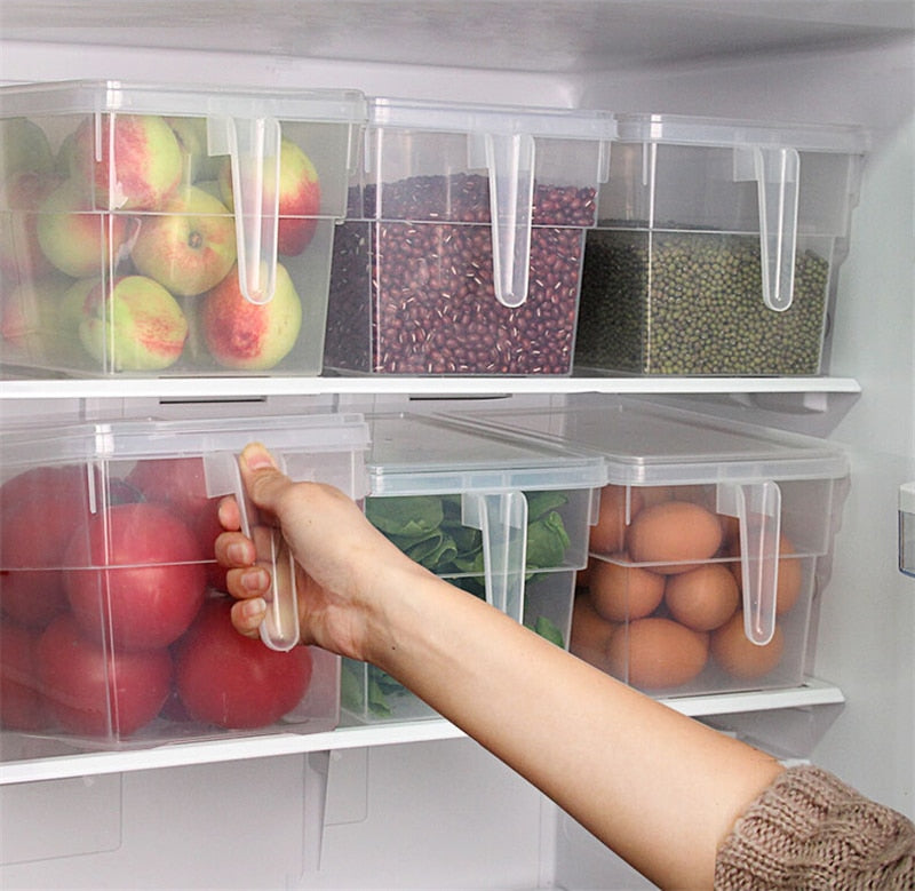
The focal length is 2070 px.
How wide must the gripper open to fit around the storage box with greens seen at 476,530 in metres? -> around 0.14 m
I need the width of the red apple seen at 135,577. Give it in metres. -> around 0.08 m
